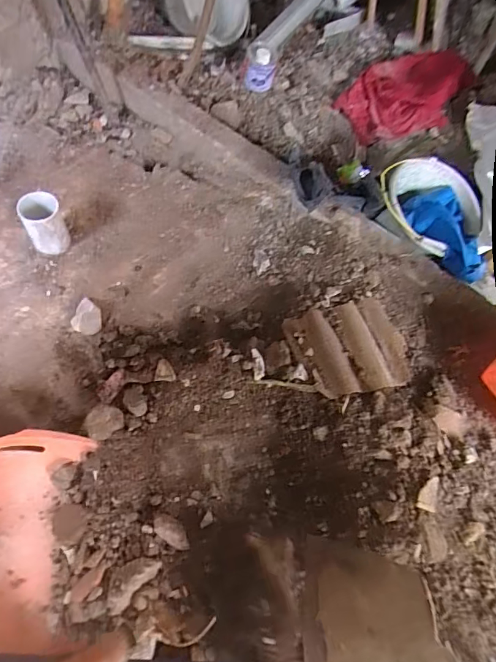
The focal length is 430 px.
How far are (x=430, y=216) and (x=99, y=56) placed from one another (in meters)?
0.977

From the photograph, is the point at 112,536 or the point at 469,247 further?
the point at 469,247

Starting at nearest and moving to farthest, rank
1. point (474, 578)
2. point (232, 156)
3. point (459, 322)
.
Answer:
1. point (474, 578)
2. point (459, 322)
3. point (232, 156)

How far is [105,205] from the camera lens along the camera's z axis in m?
1.158

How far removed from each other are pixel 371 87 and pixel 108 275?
2.809 feet

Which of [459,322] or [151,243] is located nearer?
[459,322]

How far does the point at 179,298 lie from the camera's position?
1075mm

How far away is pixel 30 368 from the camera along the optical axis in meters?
0.991

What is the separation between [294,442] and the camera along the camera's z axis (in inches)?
35.81

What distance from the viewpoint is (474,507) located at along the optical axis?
80.8 cm

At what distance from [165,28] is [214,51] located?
15.2 cm

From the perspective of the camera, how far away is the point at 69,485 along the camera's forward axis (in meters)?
0.879

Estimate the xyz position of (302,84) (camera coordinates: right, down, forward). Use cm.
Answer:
(14.9, -66.9, 118.2)

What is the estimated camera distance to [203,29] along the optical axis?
1067 mm

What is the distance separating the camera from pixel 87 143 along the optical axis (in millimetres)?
1176

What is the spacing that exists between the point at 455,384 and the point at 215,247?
2.131 ft

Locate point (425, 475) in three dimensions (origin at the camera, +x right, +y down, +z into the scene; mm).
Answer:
(329, 268, 806)

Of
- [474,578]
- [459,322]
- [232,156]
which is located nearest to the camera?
[474,578]

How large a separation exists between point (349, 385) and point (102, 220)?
0.764 meters

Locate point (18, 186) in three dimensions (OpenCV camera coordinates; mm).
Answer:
(-602, -380, 1140)

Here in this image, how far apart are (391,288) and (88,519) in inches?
31.71

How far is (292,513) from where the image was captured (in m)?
0.841

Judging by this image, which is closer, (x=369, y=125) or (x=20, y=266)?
(x=20, y=266)
